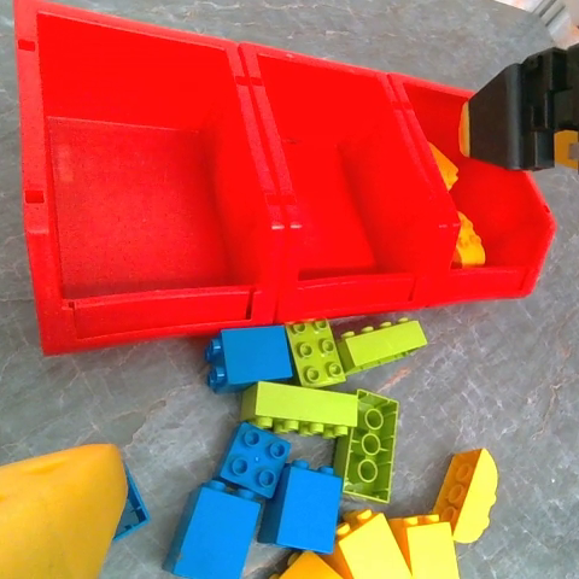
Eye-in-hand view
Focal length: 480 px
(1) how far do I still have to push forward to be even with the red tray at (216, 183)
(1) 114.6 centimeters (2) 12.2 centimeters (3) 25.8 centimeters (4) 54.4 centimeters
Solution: 3
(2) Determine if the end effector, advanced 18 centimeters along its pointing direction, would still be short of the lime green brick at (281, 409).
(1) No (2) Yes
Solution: 1
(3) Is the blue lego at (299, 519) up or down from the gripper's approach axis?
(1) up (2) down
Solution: 2
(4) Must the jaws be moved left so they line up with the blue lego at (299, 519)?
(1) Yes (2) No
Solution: 1
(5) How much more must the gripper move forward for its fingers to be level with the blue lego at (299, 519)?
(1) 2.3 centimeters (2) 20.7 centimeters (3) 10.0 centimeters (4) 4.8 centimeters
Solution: 3
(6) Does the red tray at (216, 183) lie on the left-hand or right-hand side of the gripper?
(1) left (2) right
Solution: 1
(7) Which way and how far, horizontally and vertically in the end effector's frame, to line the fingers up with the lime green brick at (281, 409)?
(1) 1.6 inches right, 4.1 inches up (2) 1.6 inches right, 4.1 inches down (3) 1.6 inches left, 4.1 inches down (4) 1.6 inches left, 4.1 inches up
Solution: 3
